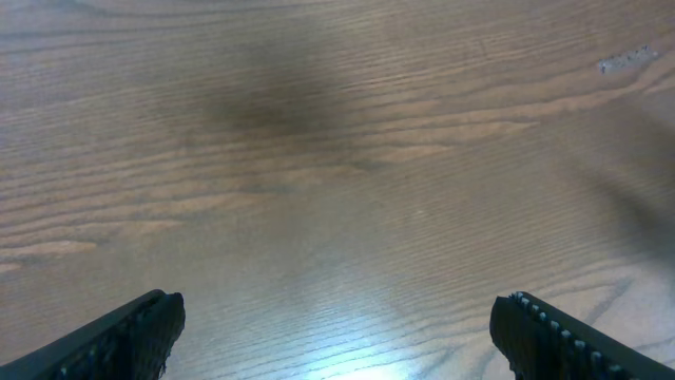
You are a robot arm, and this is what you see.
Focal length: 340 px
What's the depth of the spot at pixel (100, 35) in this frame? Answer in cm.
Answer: 33.6 centimeters
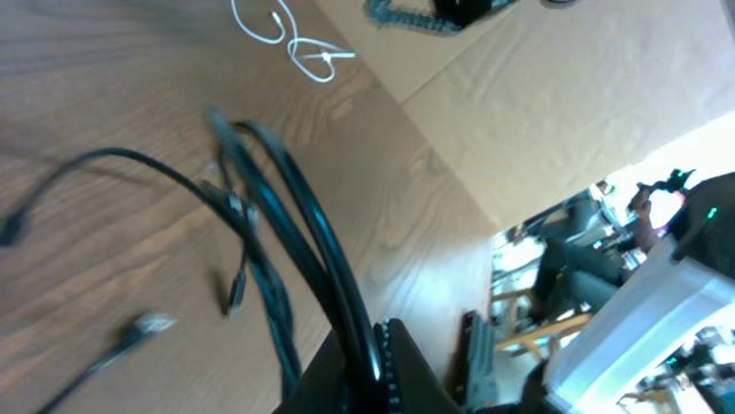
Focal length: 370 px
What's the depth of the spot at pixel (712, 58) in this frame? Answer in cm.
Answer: 66.3 centimeters
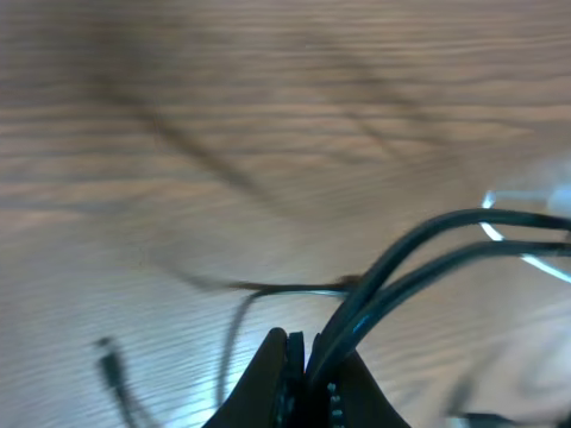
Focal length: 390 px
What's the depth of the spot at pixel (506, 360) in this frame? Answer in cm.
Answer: 32.5 centimeters
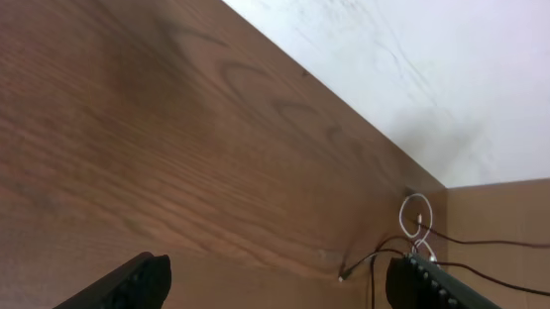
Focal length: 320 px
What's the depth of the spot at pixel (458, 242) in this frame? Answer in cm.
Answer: 87.1 centimeters
